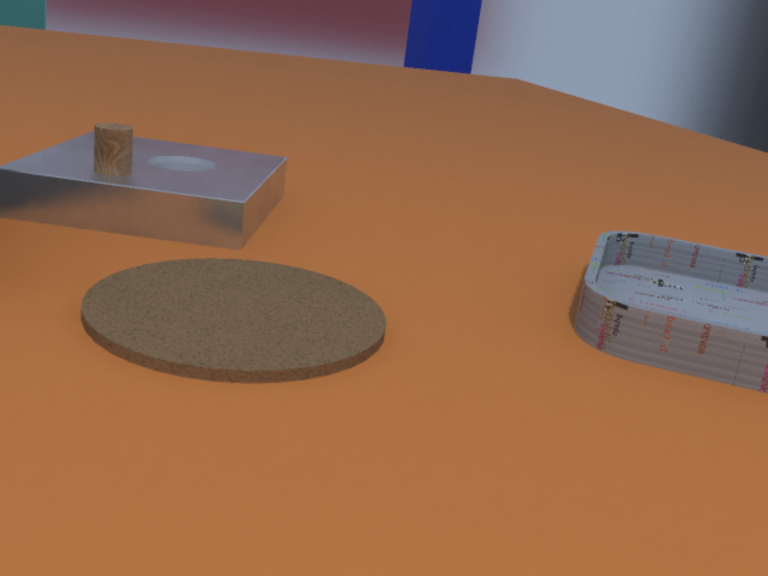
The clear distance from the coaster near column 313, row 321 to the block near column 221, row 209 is 2.4 cm.
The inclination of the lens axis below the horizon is 19°.
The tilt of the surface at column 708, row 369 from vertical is 0°.
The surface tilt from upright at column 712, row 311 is 90°.
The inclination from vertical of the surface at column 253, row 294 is 90°.
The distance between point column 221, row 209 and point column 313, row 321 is 9.3 cm.
